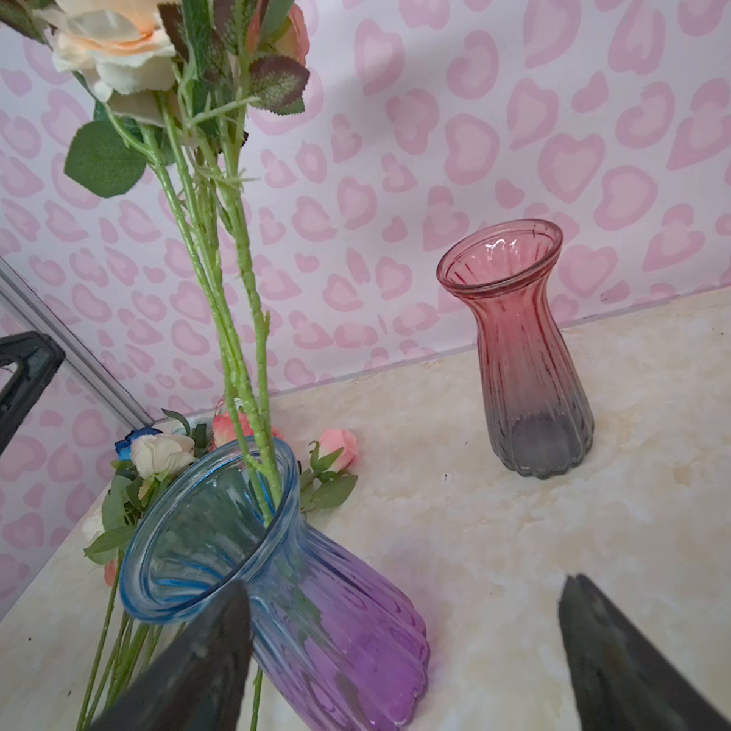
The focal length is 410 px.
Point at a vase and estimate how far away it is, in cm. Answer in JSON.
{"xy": [519, 397], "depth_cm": 36.5}
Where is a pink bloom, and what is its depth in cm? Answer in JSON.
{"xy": [336, 440], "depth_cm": 50.7}
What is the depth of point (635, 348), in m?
0.489
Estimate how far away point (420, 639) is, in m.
0.311
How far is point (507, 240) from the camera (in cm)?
35.3
